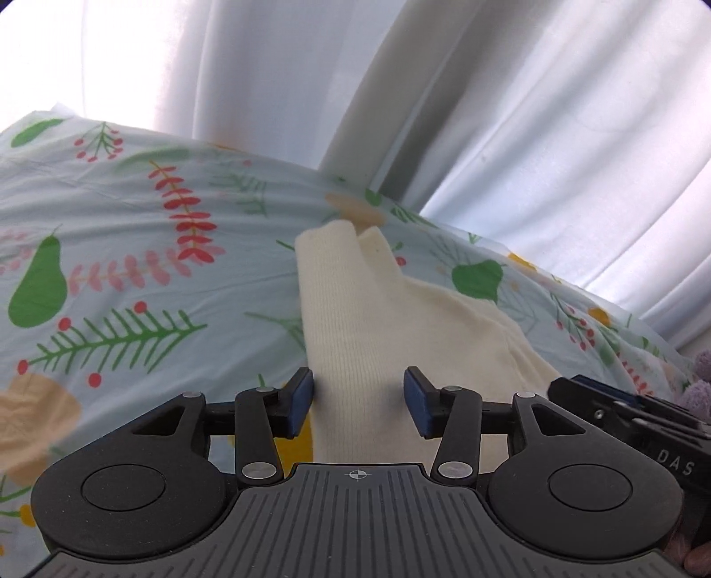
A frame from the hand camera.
Which is at a greater distance from the camera, point (525,109) or point (421,16)? -> Point (525,109) is the more distant one.
Along the viewing direction, how far away is point (475,255) (inches)? Round it. -> Close to 14 in.
Roughly how far is point (475,255) from point (477,151) in the actual scene (inches)? Round it. -> Somewhere around 5 in.
Say the depth of point (477,151). Report lengths in inches. Round it. -> Close to 14 in.
Say the depth of point (285,31). Report lengths in inches. Round it. -> The camera is 9 in from point (285,31).
What's the range from the camera to point (273,96) (inches)? Round it. -> Its depth is about 12 in.
How far away from the viewer does point (599,331) sit (inches)? Round it. -> Roughly 14 in from the viewpoint.
Now find how far point (273,96) is from point (599,331). Report lengths in inches. Round it. -> Best guess: 20 in.
